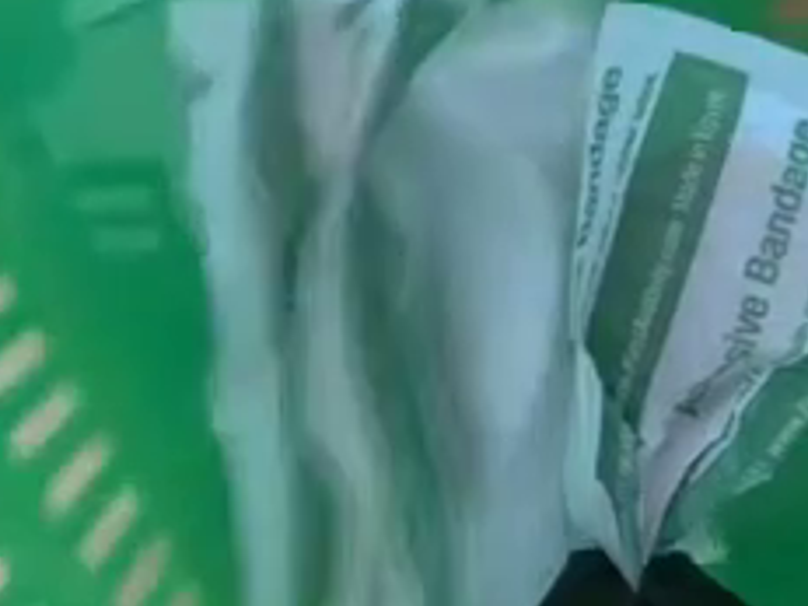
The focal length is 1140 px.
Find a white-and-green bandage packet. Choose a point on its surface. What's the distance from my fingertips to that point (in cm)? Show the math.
Where the fingertips would meet: pixel (621, 591), depth ~ 11.0 cm
White-and-green bandage packet: pixel (736, 278), depth ~ 10.9 cm
Forward = object depth - fingertip depth = 10.9 - 11.0 = -0.1 cm
Right of the fingertips ~ 1.1 cm
Down from the fingertips ~ -3.0 cm
Straight-line distance = sqrt(forward**2 + right**2 + down**2) = sqrt((-0.1)**2 + 1.1**2 + (-3.0)**2) = 3.2 cm
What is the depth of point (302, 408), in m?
0.128
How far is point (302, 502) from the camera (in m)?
0.131
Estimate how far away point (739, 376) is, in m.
0.110
